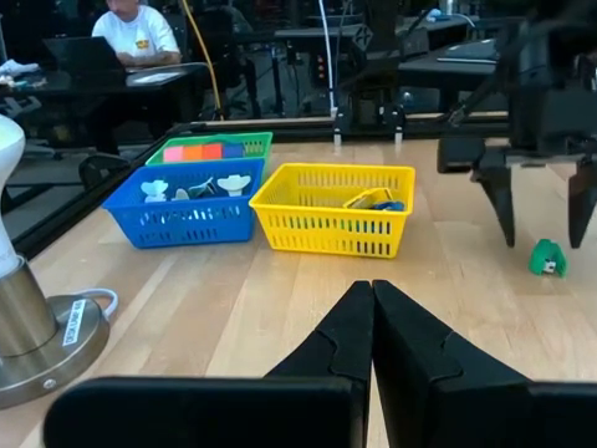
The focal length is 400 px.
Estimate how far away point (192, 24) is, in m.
2.39
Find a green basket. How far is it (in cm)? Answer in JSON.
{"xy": [256, 142], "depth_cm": 58.5}
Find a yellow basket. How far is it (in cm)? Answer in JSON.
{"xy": [309, 225], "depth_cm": 37.6}
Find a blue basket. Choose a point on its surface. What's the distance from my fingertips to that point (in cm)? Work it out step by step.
Where the fingertips would meet: pixel (367, 298), depth ≈ 11.0 cm
Blue basket: pixel (215, 219), depth ≈ 40.8 cm
Forward = object depth - fingertip depth = 40.8 - 11.0 = 29.8 cm
Right of the fingertips ≈ -12.6 cm
Down from the fingertips ≈ -2.8 cm
Distance = √(forward² + right² + down²) = √(29.8² + (-12.6)² + (-2.8)²) = 32.5 cm
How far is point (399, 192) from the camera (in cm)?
45.5
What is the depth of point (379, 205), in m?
0.43
